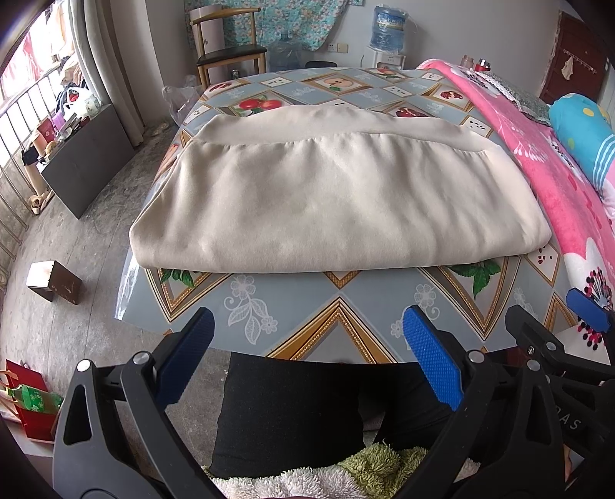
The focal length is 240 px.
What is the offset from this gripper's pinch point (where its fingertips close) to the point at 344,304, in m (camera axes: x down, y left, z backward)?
(0.014, -0.029, -0.059)

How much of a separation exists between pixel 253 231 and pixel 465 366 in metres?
0.172

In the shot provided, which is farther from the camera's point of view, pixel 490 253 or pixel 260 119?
pixel 260 119

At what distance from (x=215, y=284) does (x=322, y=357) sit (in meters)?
0.111

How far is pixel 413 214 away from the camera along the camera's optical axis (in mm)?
195

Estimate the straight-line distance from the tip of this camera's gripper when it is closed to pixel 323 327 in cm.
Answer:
6.2

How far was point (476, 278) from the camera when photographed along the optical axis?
0.196 meters

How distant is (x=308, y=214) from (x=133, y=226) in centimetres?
17.3

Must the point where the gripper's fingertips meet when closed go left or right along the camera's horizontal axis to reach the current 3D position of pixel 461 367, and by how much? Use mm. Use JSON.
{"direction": "right", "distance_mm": 53}

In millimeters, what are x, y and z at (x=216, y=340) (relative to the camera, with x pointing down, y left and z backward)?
(80, 78, -176)

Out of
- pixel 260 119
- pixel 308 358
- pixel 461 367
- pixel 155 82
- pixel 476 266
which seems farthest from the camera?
pixel 155 82

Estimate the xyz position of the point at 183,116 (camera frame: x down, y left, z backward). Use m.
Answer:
(-0.816, 0.799, -1.179)

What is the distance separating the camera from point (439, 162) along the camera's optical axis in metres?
0.241

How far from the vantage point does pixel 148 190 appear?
3.065 feet

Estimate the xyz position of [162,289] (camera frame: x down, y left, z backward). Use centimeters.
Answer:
(4.3, 14.0, -19.2)

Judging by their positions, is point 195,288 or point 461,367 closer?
point 461,367

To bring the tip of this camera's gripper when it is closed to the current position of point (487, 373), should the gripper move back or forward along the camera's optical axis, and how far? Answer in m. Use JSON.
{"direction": "back", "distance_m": 0.077}

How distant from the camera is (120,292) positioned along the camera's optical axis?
19.7 centimetres

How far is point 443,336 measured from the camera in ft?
0.261

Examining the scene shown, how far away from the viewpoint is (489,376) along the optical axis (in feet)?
0.169

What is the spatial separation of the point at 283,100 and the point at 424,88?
0.388m

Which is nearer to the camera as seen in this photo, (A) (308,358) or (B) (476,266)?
(A) (308,358)

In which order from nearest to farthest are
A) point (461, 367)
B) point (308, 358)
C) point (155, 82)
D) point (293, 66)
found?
point (461, 367) → point (308, 358) → point (155, 82) → point (293, 66)

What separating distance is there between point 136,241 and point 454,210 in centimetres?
31.2

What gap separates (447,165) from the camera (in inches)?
9.40

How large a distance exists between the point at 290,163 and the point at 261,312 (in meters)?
0.154

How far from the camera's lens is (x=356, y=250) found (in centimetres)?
18.0
